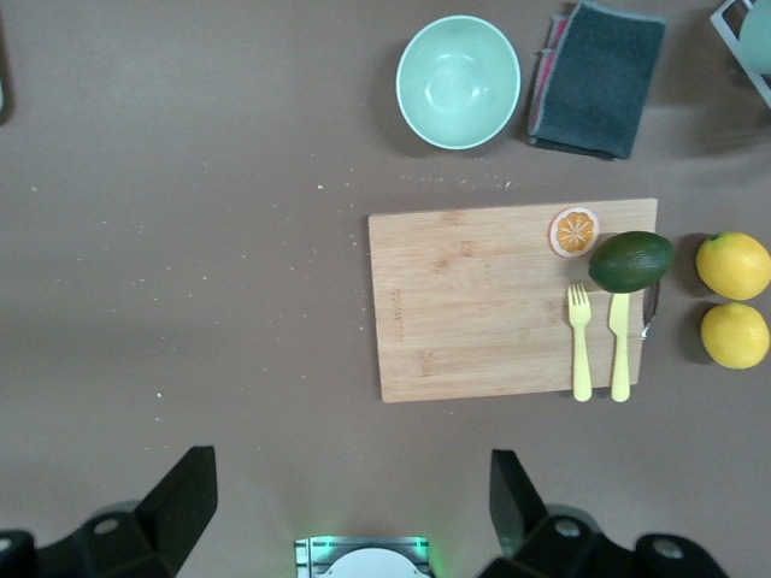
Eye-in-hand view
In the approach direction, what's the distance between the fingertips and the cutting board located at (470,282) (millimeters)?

386 mm.

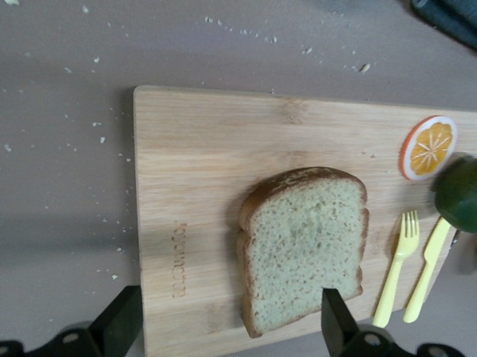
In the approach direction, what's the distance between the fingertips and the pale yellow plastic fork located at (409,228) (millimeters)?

122 mm.

